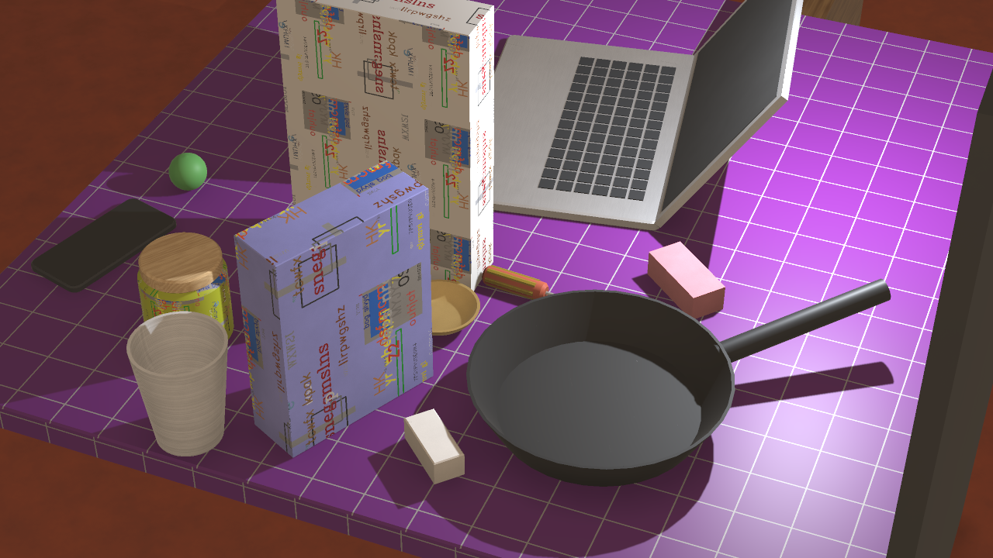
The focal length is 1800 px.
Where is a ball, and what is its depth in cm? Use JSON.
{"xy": [188, 171], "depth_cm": 187.5}
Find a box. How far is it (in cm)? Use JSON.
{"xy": [397, 109], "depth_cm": 166.3}
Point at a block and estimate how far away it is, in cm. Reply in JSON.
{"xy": [686, 280], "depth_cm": 174.4}
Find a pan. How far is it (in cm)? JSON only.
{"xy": [619, 379], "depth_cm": 166.7}
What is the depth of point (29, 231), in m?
3.10
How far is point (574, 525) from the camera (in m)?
1.53
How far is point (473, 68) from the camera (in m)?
1.61
